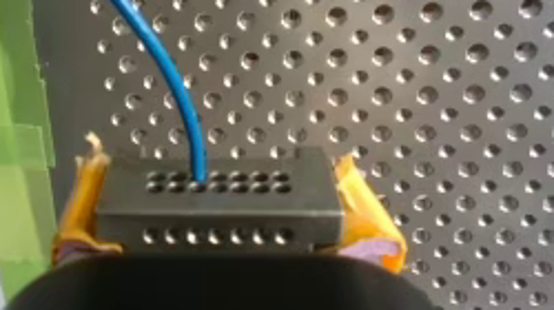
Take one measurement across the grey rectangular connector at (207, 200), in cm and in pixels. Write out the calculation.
True span ≈ 3.9 cm
Edges: (103, 200), (337, 200)
Span in pixels = 337 - 103 = 234 px
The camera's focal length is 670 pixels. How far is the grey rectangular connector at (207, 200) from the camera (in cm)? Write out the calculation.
Distance = focal length · true span / span in pixels = 670 · 3.9 / 234 = 11.2 cm
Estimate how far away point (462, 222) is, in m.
0.337
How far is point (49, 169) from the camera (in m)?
0.361
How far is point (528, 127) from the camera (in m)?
0.309
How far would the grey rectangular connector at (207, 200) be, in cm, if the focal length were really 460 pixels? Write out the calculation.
Distance = focal length · true span / span in pixels = 460 · 3.9 / 234 = 7.7 cm
